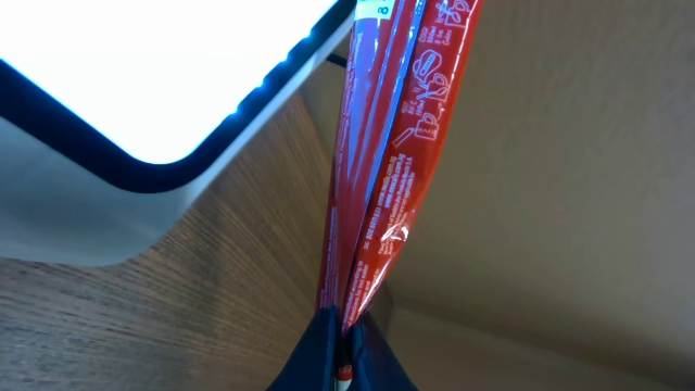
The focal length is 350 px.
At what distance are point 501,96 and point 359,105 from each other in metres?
0.158

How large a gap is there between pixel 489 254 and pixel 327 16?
14.35 inches

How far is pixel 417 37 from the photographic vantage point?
0.245 feet

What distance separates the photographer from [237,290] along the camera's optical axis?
230 mm

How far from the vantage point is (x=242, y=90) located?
0.295 feet

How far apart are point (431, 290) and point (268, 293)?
0.405 m

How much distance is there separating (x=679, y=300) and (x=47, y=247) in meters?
0.483

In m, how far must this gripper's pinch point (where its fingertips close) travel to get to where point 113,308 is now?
0.111

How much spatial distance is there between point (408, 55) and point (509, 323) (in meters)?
0.654

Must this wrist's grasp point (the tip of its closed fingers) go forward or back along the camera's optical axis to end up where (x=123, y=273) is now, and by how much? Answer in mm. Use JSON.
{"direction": "forward", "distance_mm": 54}

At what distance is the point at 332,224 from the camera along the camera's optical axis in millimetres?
89

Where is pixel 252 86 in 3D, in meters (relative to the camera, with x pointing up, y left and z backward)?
(0.028, 0.024, -0.092)

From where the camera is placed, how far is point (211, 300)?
0.207 metres

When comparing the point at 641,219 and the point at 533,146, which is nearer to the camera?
the point at 533,146

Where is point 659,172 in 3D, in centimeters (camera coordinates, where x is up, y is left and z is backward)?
(1.4, -19.4, -21.4)

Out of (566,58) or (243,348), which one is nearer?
(566,58)

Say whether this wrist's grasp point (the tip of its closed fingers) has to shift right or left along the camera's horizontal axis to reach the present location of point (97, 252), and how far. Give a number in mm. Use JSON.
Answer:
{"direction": "left", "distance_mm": 54}

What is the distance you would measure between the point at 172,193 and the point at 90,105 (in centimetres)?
2.6

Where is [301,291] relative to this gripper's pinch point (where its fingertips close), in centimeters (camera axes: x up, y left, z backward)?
(-5.5, 3.9, -23.1)

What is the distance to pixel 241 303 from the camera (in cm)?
23.7

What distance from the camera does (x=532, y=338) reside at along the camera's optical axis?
65.1 cm

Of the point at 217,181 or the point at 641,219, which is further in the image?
the point at 641,219

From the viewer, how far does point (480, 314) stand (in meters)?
0.629

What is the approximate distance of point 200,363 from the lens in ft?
0.681

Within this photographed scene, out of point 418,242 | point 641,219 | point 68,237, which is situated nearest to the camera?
point 68,237

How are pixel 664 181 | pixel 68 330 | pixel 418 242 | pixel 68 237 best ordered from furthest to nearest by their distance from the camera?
pixel 418 242, pixel 664 181, pixel 68 330, pixel 68 237

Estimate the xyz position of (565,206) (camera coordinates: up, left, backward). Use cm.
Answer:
(-1.0, -17.4, -27.5)
